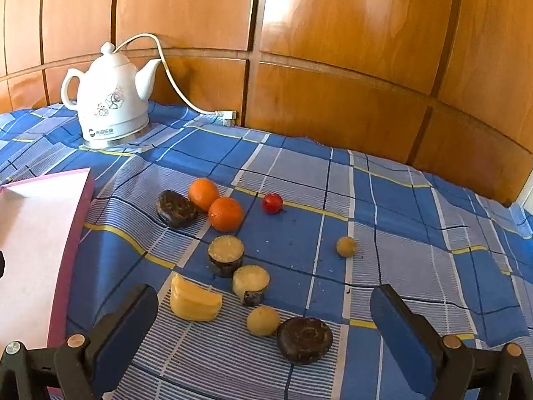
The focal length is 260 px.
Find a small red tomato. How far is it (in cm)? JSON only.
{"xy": [272, 202], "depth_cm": 32.8}
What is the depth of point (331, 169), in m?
0.442
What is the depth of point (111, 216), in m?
0.264
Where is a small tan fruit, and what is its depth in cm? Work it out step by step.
Position in the image: (263, 322)
Endpoints: (246, 321), (280, 321)
Apparent size = 280 - 246 = 34 px
Physical size ≈ 2.8 cm
Depth = focal length × physical size / apparent size = 260 × 2.8 / 34 = 21.4 cm
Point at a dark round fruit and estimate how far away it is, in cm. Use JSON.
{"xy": [305, 339], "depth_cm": 18.5}
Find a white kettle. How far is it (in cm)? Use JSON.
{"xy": [112, 95], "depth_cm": 37.2}
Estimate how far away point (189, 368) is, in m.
0.169
